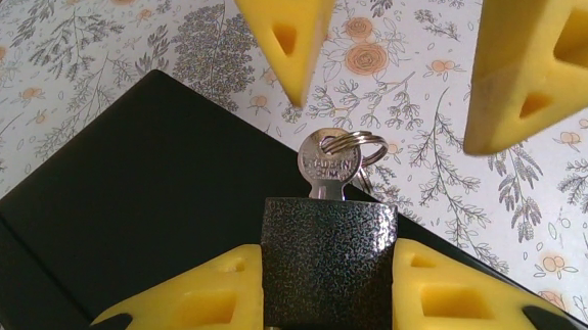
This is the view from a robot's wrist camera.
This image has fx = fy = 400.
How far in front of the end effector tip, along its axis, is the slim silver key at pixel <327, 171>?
1.5 centimetres or so.
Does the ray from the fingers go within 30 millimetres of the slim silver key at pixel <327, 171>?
yes
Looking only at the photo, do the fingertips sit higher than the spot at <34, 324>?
Yes.
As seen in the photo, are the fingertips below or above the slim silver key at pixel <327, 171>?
The fingertips appear below the slim silver key at pixel <327, 171> in the photo.
